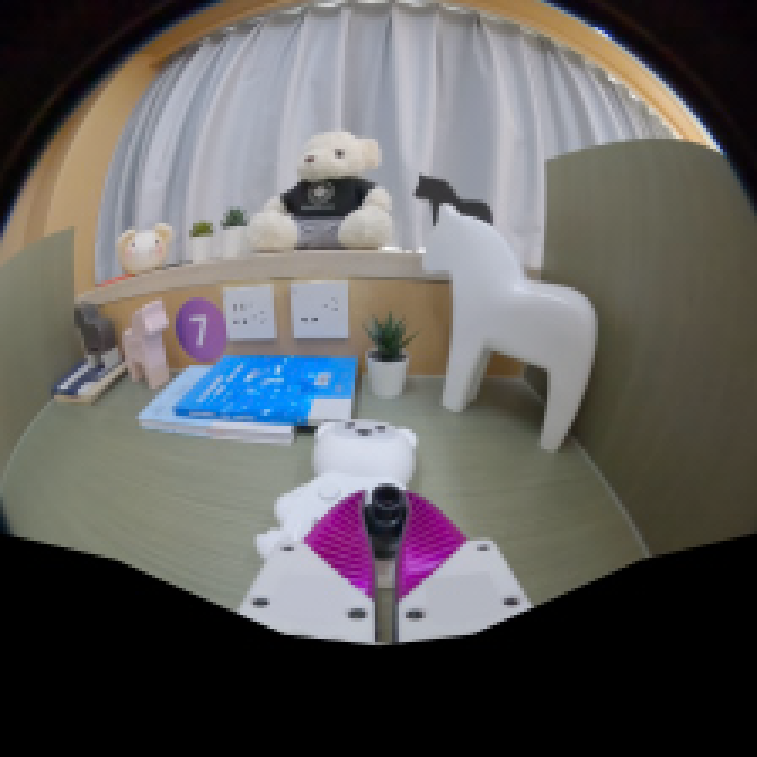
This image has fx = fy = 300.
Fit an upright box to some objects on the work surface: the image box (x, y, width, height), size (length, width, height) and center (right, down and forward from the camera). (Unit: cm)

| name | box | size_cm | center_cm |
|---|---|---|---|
| white bear figurine | [311, 419, 105, 64] | [8.4, 4.1, 6.4] | [-1.1, 7.6, 24.2] |

